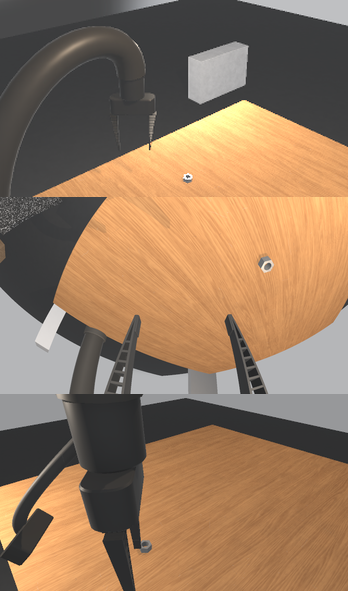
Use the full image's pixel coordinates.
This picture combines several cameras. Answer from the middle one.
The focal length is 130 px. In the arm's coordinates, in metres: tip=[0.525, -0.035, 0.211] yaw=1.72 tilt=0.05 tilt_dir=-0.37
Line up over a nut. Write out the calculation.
Nut: at (267, 266)
Going straight down, the gripper lands at: (181, 255)
Offset right in the picture ≈ 0.162 m
Offset up in the picture ≈ -0.003 m
Picture right, in the arm's axes = (cos(yaw), sin(yaw)) = (cos(1.72), sin(1.72)) = (-0.149, 0.989)
Picture up, in the arm's axes = (-sin(yaw), cos(yaw)) = (-0.989, -0.149)
Move = offset right · picture right + offset up · picture up = 0.162 · (-0.149, 0.989) + (-0.003) · (-0.989, -0.149) = (-0.021, 0.161) m
Goal = tip + move = (0.525, -0.035) + (-0.021, 0.161) = (0.504, 0.126) m
Length of the move = √((-0.021)² + 0.161²) = 0.162 m
Lined up before moving (within 0.02 m)? 0.162 ≥ 0.02, so no
